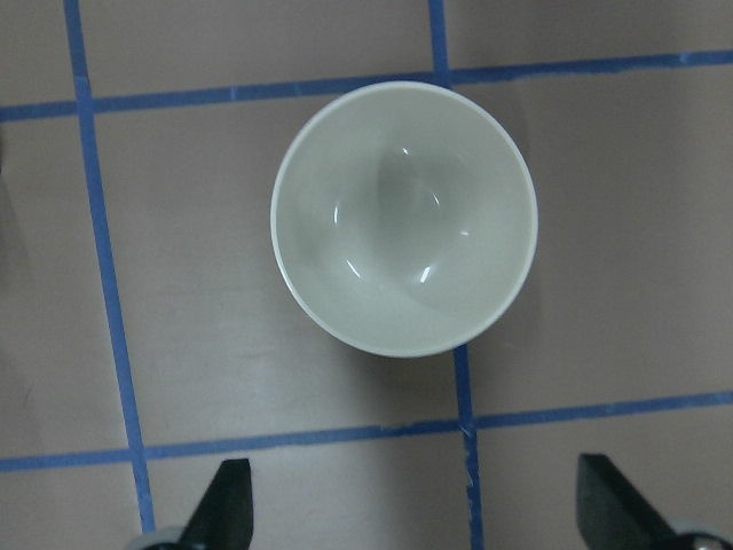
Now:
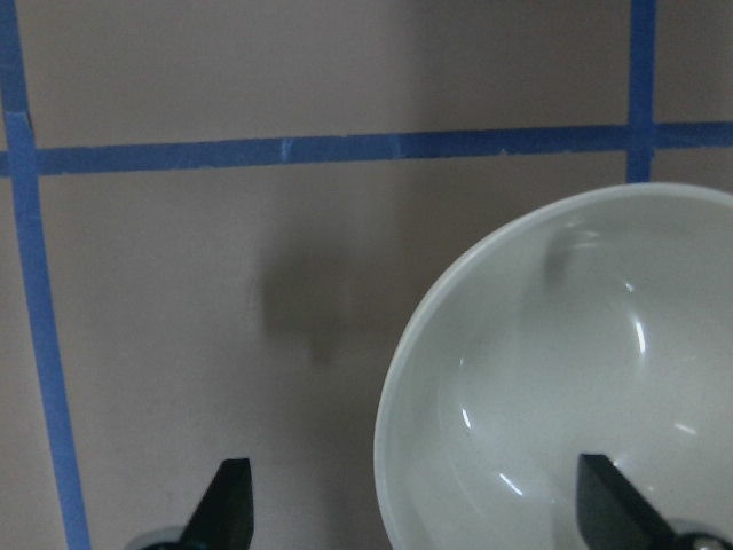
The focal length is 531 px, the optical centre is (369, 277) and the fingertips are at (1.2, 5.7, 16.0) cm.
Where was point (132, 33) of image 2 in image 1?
[144, 30]
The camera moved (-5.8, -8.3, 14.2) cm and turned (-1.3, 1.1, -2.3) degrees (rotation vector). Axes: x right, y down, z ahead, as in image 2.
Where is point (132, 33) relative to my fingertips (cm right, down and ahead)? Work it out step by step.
Same point in image 1: (144, 30)
Lens distortion: small
With the camera's turn undone = (144, 30) rotated by (1.3, -1.1, 2.3) degrees = (140, 4)
Shift in y = 4 - 33 = -29 px
Pixels from centre = 4 - 277 = -273 px
Depth = (focal length * move down - pixels from centre * move ahead) / shift = (531 * (-8.3) - (-273) * 14.2) / (-29) = (-4407.3 - (-3876.6)) / (-29) = -530.7 / (-29) = 18.3 cm
Right of the camera = (x - centre x) * depth / focal length = (132 - 369) * 18.3 / 531 = -8.2 cm
Down from the camera = (y - centre y) * depth / focal length = (33 - 277) * 18.3 / 531 = -8.4 cm
From the fingertips = (right, down, depth) - fingertips = (-8.2, -8.4, 18.3) - (1.2, 5.7, 16.0) = (-9.4, -14.1, 2.3) cm
Between the fingers? no
